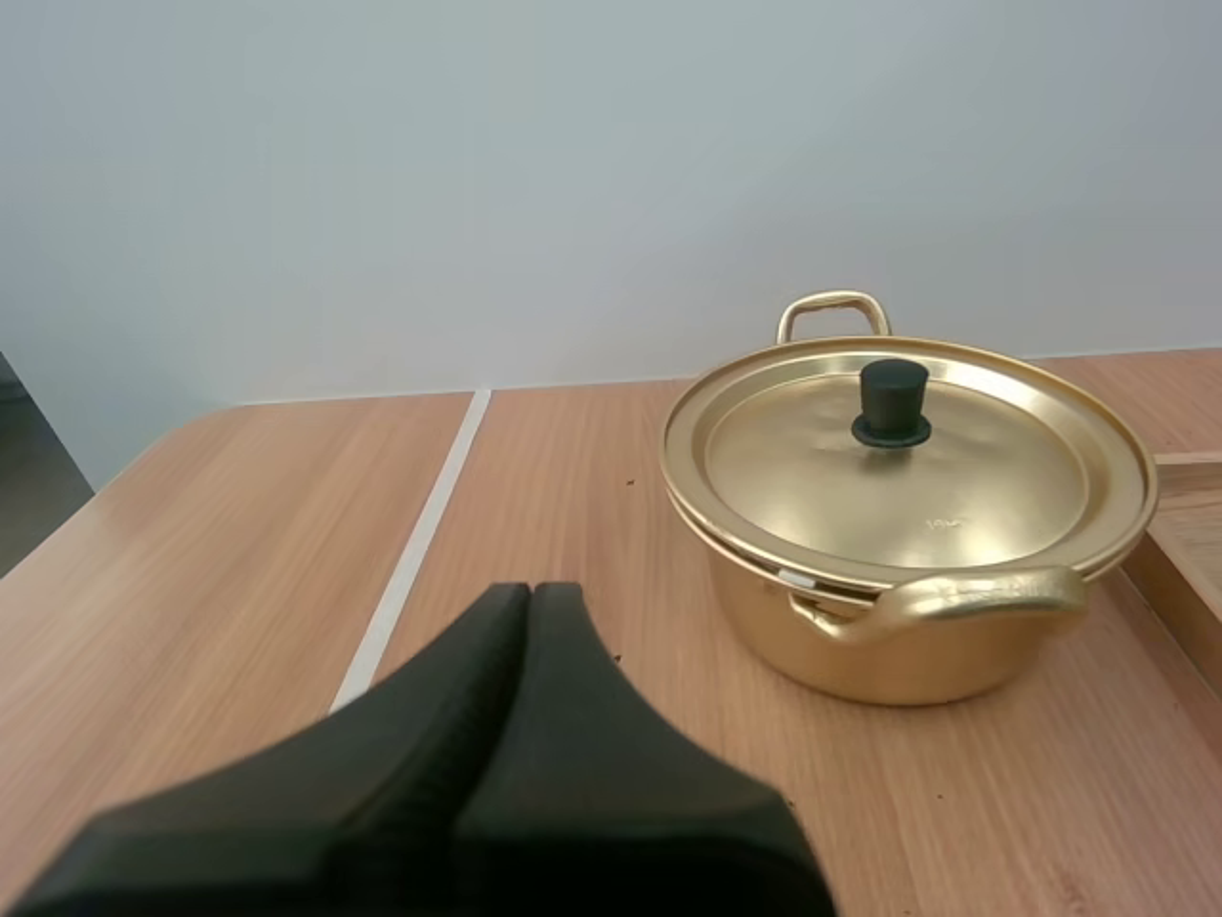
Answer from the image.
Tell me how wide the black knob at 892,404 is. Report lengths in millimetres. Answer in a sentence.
The black knob at 892,404 is approximately 21 millimetres in width.
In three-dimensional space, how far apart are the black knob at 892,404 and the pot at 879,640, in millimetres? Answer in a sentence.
In the real scene, the black knob at 892,404 and the pot at 879,640 are separated by 88 millimetres, point to point.
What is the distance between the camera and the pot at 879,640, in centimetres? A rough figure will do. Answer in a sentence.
Along the camera's viewing axis, the pot at 879,640 is 21 centimetres out.
